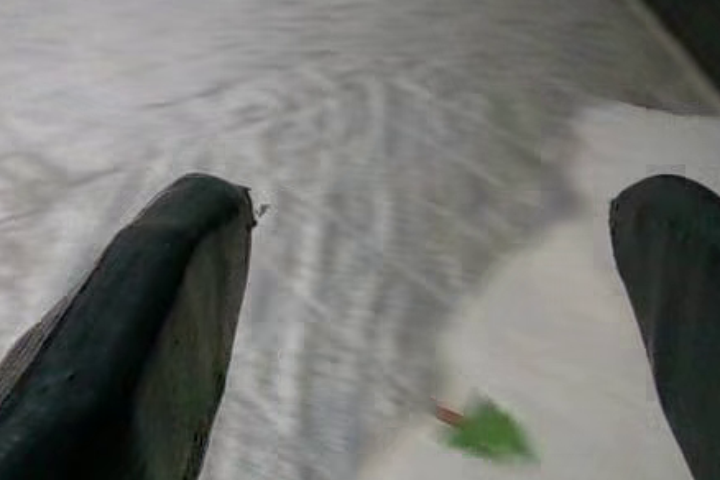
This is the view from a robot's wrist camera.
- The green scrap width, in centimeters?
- Approx. 4.2 cm
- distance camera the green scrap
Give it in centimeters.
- Approx. 36.3 cm
